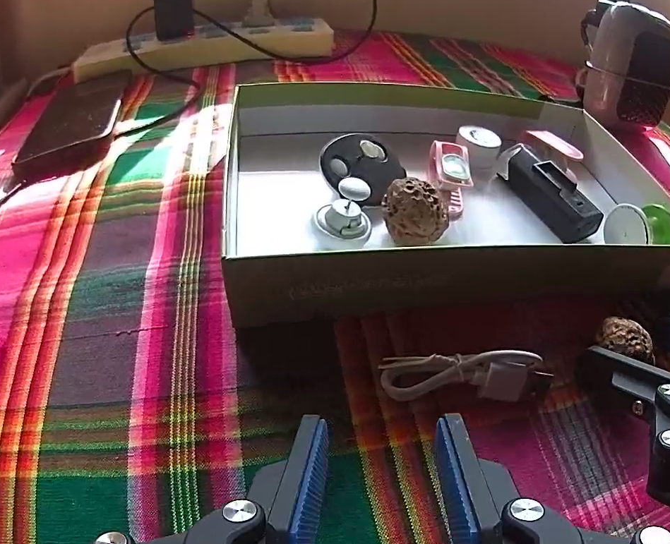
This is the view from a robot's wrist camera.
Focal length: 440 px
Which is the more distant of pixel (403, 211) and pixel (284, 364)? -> Pixel (403, 211).
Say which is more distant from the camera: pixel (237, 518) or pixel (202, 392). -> Pixel (202, 392).
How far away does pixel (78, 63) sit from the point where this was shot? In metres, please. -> 0.330 m.
